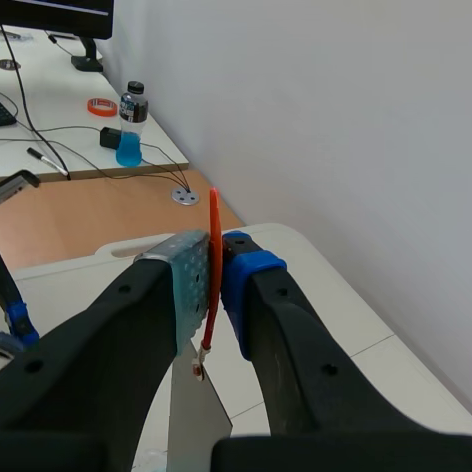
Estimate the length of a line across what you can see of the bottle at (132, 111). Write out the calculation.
Physical size ≈ 22.8 cm
Edge pixels: (129, 166), (135, 81)
Size in pixels = sqrt((135 - 129)^2 + (166 - 81)^2) = 85 px
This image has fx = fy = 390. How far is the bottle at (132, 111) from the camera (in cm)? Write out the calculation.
Distance from the camera = focal length * physical size / size in pixels = 390 * 22.8 / 85 = 104.6 cm
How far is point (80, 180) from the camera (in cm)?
98.3
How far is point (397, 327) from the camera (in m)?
0.705
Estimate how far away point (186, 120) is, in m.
1.176
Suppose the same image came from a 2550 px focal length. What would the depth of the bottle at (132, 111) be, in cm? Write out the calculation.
Distance from the camera = focal length * physical size / size in pixels = 2550 * 22.8 / 85 = 684.0 cm
